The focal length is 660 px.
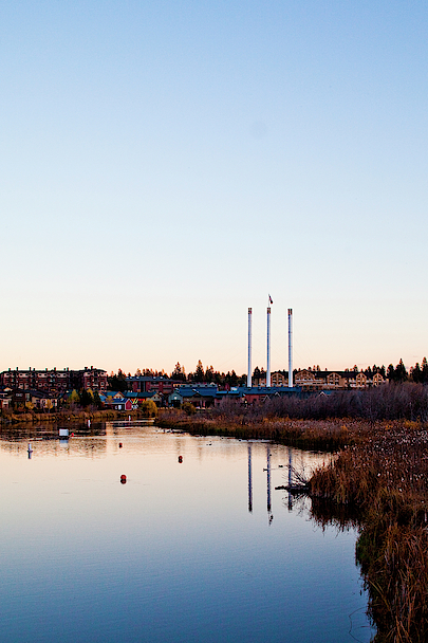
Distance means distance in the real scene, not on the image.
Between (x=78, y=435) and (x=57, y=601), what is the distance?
55.4 meters

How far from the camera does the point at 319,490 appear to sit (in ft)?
90.5

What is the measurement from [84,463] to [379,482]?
25255 mm

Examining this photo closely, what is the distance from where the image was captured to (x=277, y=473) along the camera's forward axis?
121 ft

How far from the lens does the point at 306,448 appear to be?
163ft

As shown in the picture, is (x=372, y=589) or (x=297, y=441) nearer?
(x=372, y=589)

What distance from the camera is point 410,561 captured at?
13.2 meters

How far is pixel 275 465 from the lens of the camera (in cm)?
4025

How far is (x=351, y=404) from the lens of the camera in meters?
68.0

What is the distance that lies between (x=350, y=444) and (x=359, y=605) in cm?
2902

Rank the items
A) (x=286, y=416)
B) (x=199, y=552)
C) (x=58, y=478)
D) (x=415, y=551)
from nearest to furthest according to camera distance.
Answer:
(x=415, y=551)
(x=199, y=552)
(x=58, y=478)
(x=286, y=416)

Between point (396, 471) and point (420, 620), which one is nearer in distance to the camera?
point (420, 620)

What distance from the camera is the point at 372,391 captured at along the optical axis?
6739 cm

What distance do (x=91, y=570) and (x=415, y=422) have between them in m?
36.9

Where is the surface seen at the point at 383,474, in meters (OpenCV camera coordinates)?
(6.05, 5.48, 23.50)

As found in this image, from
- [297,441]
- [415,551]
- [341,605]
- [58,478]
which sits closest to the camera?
[415,551]

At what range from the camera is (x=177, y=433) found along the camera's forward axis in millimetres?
72805

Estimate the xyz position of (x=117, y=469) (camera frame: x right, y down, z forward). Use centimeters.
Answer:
(-594, 914, 4057)

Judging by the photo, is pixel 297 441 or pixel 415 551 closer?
pixel 415 551

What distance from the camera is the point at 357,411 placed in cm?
6546

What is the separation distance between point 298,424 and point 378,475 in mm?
38267

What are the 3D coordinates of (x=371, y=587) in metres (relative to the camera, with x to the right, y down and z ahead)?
(3.78, 6.40, 15.79)

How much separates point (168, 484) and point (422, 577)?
76.6 ft
